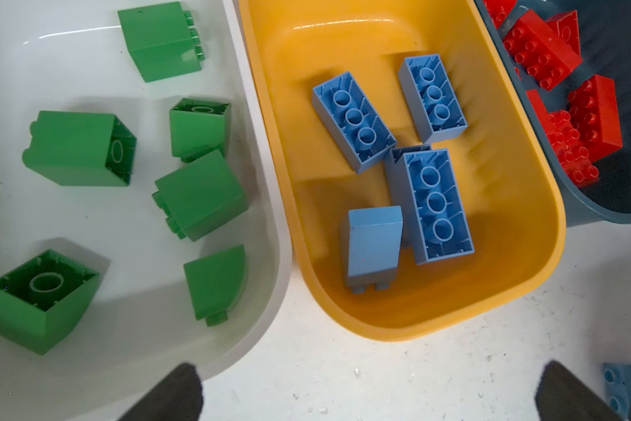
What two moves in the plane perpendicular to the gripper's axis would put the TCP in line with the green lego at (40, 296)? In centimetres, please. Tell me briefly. Move the gripper 16.3cm to the left and 4.2cm down.
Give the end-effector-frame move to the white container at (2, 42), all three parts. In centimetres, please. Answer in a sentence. The hand-frame displacement from the fingertips to the white container at (2, 42) is 23.1cm to the left, 5.9cm up and 17.8cm forward.
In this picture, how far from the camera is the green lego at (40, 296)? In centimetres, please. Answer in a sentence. The camera sees the green lego at (40, 296) at a depth of 17.7cm.
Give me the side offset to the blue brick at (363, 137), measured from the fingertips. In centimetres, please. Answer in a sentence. The left/right displacement of the blue brick at (363, 137) relative to the tool tip is 0.1cm to the right.
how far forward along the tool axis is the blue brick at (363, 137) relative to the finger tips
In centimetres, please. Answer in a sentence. Along the tool axis, the blue brick at (363, 137) sits beyond the tool tip by 17.7cm.
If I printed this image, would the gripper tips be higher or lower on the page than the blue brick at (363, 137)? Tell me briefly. The gripper tips are lower in the image.
